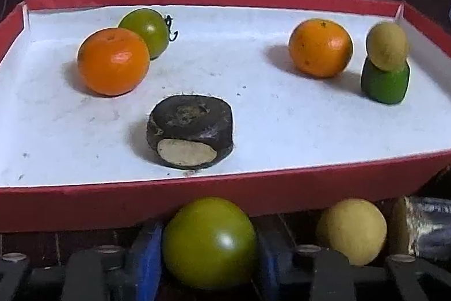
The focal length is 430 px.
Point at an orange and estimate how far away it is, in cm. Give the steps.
Position in the image: (114, 58)
Endpoints: (77, 61), (149, 61)
Size in pixels = 149 - 77 = 72 px
Real size ≈ 4.2 cm
Depth = focal length · real size / size in pixels = 430 · 4.2 / 72 = 25.1 cm
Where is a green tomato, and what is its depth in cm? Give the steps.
Position in the image: (210, 240)
Endpoints: (209, 197), (209, 289)
Size in pixels = 289 - 197 = 92 px
Real size ≈ 3.0 cm
Depth = focal length · real size / size in pixels = 430 · 3.0 / 92 = 14.0 cm
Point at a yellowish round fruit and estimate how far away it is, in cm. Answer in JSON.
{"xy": [351, 227], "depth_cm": 15.4}
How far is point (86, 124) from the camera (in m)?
0.227
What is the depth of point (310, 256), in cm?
10.1
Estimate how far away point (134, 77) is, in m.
0.244
